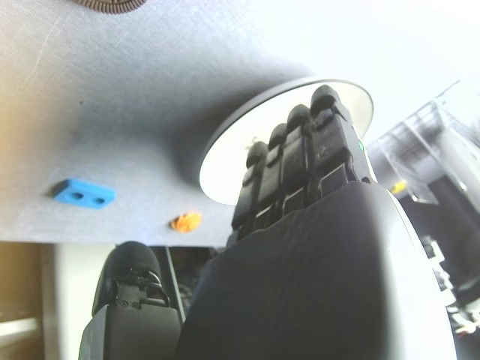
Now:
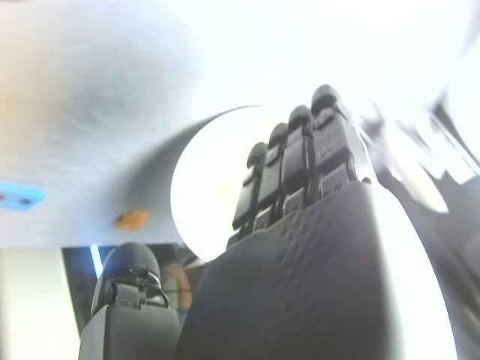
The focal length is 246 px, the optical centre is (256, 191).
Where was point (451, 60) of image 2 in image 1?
out of view
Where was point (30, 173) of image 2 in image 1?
[106, 175]
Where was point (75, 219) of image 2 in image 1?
[138, 219]
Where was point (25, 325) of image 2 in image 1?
[84, 316]
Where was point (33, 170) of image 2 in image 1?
[109, 172]
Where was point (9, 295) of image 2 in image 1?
[72, 286]
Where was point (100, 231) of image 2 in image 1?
[158, 231]
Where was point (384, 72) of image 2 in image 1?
[452, 73]
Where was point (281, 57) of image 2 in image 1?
[346, 60]
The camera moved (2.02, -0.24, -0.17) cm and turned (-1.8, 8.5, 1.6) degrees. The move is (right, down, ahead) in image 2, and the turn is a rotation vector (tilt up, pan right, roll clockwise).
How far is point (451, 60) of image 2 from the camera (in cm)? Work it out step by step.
Same point in image 1: out of view, so can't triangulate
Estimated depth ~ 40.3 cm
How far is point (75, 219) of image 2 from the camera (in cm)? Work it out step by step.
Same point in image 1: (138, 219)
Lens distortion: small
Corrected for the turn = (138, 219) rotated by (1.8, -8.5, -1.6) degrees = (91, 217)
Disparity in x = 91 - 75 = 16 px
Pixels from centre = 91 - 256 = -165 px
Depth = (focal length * move right - pixels from centre * move ahead) / disparity = (246 * 2.02 - (-165) * (-0.17)) / 16 = (496.92 - 28.05) / 16 = 468.87 / 16 = 29.3 cm
